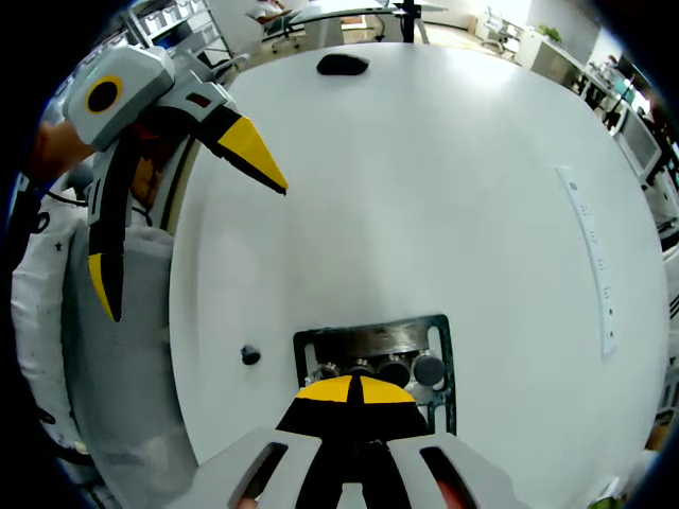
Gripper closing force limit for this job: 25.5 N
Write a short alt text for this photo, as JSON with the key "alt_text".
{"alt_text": "Fisheye view of a white table in an office, with yellow-tipped grippers and a dark rectangular frame holding round parts"}

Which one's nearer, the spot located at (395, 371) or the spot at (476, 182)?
the spot located at (395, 371)

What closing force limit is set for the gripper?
25.5 N

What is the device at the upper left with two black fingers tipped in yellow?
a gripper

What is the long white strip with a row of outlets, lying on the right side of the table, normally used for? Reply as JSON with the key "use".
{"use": "supplying electricity to several plugged-in devices"}

